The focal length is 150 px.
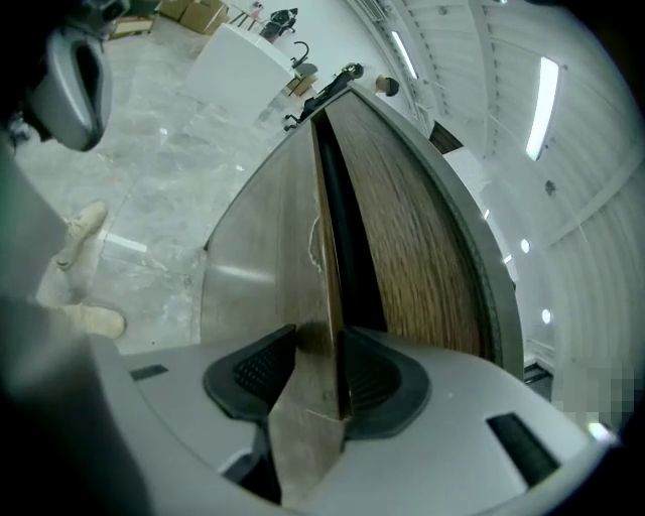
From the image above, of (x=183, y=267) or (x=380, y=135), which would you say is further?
(x=183, y=267)

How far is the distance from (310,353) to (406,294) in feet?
0.258

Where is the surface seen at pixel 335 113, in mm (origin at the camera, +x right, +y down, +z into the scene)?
(20, -201, 174)

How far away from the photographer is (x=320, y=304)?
0.106 metres

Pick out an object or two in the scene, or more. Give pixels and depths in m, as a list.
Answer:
- cabinet door (271, 252): 0.149 m

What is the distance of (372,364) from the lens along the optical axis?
6.2cm

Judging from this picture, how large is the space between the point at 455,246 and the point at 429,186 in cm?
4.1

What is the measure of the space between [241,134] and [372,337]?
1500 millimetres

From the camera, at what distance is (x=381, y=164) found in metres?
0.107

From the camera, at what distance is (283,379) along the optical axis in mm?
83

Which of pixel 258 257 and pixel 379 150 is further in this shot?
pixel 258 257

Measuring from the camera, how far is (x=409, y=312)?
0.242 ft

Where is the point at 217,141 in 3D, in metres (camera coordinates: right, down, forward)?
(-0.699, -0.750, 0.772)

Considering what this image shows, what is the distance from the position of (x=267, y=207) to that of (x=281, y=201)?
0.031 m

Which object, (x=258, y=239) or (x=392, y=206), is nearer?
(x=392, y=206)

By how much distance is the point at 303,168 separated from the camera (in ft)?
0.494

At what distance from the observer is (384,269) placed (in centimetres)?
9.2

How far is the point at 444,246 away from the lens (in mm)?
69
